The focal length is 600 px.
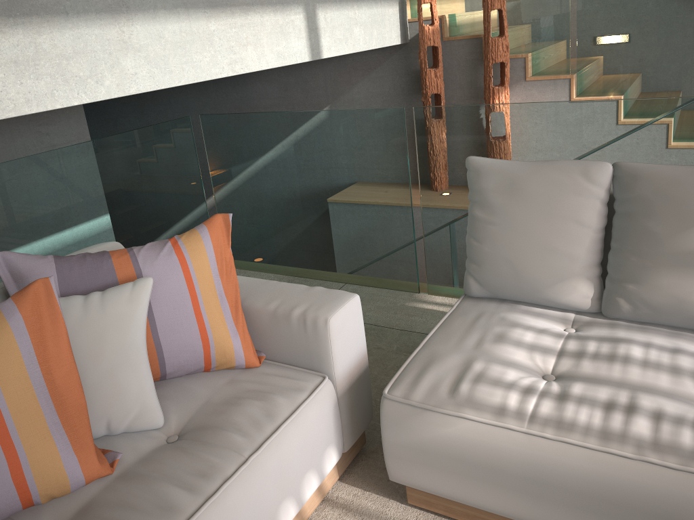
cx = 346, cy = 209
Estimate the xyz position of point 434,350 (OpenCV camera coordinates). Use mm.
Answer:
(268, 429, 1826)

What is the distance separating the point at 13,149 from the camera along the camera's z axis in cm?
382

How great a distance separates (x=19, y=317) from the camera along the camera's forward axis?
1.40m

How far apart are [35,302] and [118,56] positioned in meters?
1.36

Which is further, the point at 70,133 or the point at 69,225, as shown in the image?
the point at 70,133

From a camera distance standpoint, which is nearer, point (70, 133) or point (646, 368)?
point (646, 368)

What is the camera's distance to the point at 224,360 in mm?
1802

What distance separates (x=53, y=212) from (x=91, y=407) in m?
1.55

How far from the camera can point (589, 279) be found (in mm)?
1936

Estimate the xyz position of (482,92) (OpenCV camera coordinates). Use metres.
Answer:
(1.07, -0.93, 4.72)

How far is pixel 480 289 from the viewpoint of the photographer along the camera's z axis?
2.12 meters

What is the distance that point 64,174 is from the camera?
9.39ft

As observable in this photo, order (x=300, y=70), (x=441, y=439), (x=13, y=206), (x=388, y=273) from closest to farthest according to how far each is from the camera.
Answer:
(x=441, y=439)
(x=13, y=206)
(x=388, y=273)
(x=300, y=70)

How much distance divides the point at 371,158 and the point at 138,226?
1.33 metres

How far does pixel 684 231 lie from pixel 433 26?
3.19 meters

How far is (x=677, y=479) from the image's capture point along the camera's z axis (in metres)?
1.29

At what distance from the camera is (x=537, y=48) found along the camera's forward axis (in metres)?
4.50

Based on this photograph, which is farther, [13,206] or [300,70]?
[300,70]

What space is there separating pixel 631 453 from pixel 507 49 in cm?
353

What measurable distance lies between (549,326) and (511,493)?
0.59 metres

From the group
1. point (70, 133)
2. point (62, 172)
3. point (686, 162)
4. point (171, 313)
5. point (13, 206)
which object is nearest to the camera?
point (171, 313)

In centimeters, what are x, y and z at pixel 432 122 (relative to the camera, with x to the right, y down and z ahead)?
(40, -41, 281)

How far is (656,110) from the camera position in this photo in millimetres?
2331
